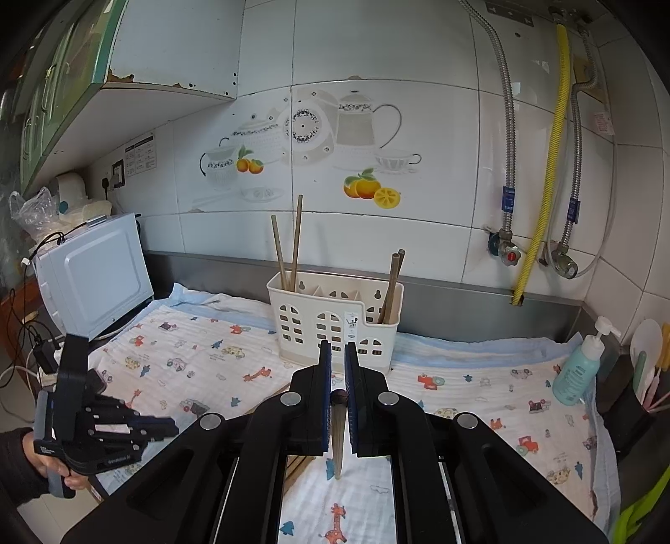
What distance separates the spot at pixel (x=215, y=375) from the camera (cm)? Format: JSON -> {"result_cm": 38.5}
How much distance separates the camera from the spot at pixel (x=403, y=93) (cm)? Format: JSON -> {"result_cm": 33.0}
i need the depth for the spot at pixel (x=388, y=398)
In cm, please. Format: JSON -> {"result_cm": 7.9}
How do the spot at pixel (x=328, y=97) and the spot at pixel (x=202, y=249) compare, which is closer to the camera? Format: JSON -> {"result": "spot at pixel (x=328, y=97)"}
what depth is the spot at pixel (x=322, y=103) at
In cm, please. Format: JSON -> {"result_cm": 37.0}
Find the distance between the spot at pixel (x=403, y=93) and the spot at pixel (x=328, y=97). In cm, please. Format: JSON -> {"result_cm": 12.8}
